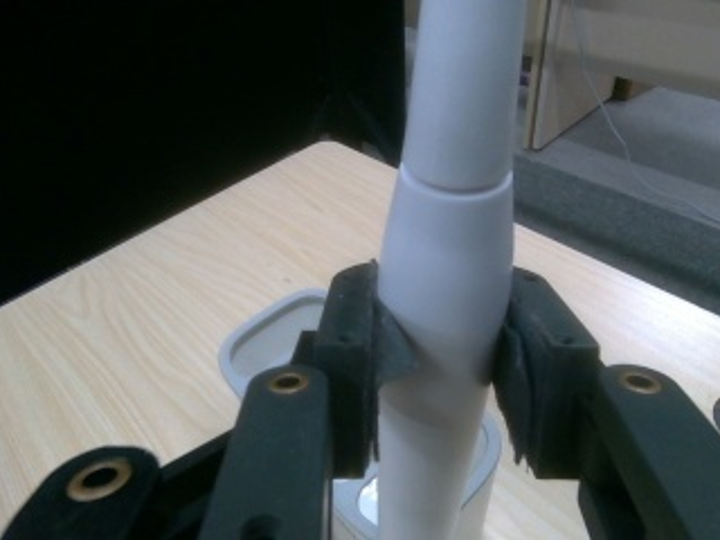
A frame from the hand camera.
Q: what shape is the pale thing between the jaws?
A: It's a long, round rod that bulges a bit below a seam and narrows toward the bottom.
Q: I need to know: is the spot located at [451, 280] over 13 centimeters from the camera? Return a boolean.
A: false
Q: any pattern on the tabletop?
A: Yes, it has a light wood grain pattern.
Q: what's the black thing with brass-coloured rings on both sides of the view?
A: It's the gripper, with its two jaws closed around a pale handle.
